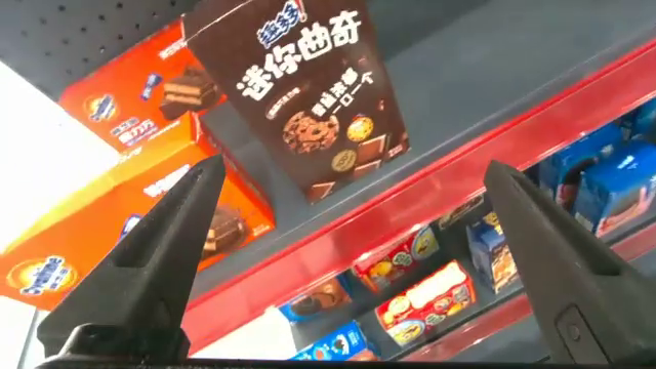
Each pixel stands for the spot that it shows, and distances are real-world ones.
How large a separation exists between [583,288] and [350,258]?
17.7 cm

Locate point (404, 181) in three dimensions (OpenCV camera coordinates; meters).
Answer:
(0.053, -0.006, 0.232)

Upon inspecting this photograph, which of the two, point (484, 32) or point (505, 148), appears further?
point (484, 32)

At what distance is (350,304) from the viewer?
1.936ft

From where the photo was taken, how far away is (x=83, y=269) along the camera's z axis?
0.715 ft

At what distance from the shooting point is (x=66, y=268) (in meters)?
0.213

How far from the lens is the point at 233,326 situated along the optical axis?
0.250 m

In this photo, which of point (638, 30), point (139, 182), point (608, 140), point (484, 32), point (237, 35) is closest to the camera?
point (237, 35)

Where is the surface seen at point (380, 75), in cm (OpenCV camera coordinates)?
(3.0, -6.4, 18.9)

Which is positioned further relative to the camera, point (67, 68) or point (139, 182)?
point (67, 68)

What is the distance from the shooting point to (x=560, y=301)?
82 mm

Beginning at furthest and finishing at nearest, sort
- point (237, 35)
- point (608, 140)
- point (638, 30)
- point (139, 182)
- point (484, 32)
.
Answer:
point (608, 140) > point (484, 32) > point (638, 30) > point (139, 182) > point (237, 35)

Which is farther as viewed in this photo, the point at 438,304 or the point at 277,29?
the point at 438,304

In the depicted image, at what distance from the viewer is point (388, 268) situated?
1.841ft

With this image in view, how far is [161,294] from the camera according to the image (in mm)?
79

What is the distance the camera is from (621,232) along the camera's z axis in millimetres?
490

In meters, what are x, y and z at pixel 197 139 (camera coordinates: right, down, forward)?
(-0.071, -0.028, 0.186)

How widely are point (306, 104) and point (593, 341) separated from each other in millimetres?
154

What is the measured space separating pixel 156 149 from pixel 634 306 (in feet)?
0.681

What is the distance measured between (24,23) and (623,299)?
46.7 centimetres

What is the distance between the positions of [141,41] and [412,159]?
1.036 feet

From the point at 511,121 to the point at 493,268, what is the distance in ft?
0.971

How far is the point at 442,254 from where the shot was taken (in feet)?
1.893
